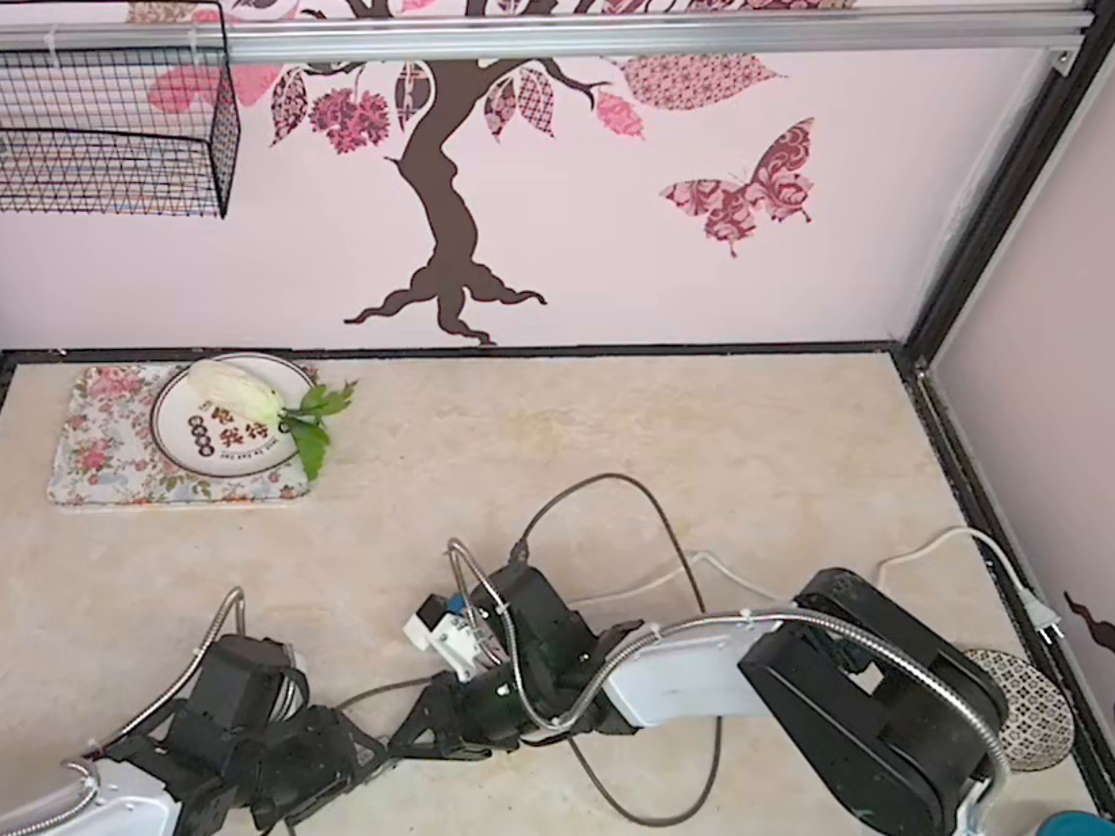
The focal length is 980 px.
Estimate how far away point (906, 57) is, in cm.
100.5
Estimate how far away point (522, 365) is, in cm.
122.0
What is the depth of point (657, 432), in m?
1.160
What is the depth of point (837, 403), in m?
1.188
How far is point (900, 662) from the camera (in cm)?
49.3
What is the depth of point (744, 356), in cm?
123.6
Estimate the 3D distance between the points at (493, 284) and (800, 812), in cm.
67.4
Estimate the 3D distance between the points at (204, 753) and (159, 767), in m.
0.058
